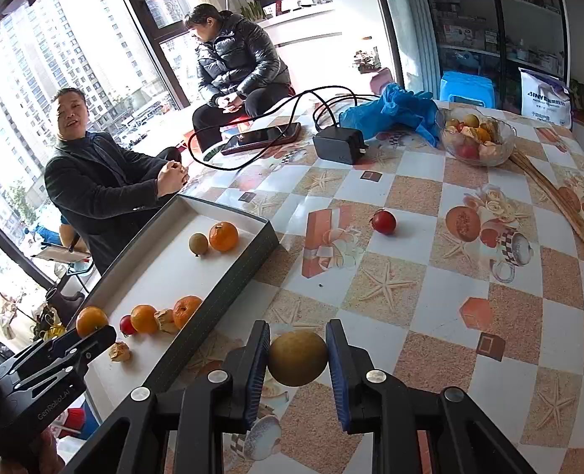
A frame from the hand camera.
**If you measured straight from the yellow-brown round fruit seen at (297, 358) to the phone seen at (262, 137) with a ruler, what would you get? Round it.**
roughly 18 in

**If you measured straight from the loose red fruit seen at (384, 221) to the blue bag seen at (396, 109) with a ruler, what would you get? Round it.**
roughly 8 in

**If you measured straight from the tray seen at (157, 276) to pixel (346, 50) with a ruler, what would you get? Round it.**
roughly 57 in

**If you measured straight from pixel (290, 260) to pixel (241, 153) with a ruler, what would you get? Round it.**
roughly 12 in

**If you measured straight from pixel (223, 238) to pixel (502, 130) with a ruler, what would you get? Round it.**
roughly 17 in

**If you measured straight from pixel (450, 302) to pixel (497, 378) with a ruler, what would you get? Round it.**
roughly 3 in

